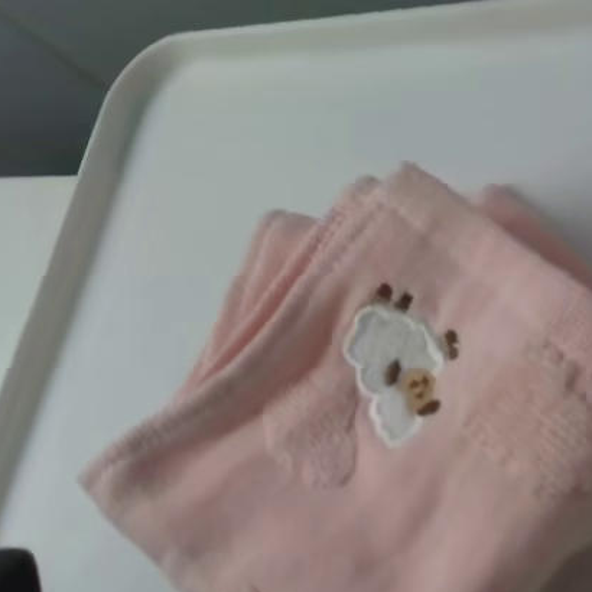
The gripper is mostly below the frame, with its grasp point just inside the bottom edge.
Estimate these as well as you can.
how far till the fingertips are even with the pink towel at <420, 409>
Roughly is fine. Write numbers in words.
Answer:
eighty-five millimetres
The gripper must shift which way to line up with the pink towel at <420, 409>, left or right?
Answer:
right
